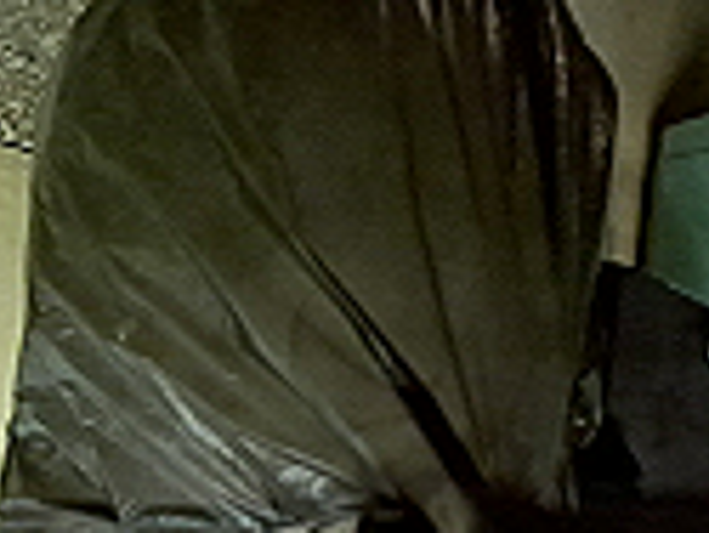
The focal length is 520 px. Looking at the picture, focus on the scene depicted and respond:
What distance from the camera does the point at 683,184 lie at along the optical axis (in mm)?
941

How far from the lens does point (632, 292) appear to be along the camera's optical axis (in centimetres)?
60.7

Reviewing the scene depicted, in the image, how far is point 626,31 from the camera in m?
1.024

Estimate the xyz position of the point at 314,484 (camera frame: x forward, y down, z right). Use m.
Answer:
(0.134, 0.057, -0.010)

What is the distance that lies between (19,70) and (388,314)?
0.742 meters

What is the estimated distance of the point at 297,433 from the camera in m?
0.136

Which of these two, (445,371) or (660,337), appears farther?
(660,337)

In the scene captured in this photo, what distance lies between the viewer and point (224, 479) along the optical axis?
144 millimetres

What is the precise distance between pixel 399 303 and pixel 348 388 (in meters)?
0.026

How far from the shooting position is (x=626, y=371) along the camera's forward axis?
59.2 centimetres

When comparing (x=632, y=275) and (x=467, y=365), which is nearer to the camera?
(x=467, y=365)

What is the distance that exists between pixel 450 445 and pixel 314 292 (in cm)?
5.4

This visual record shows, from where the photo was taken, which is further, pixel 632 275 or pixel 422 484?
pixel 632 275

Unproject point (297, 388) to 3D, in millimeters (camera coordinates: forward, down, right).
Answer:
(137, 33, -15)

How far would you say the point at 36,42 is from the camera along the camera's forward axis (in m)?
0.670

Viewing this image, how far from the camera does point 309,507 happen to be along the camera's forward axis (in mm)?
136

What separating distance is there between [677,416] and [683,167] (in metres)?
0.535
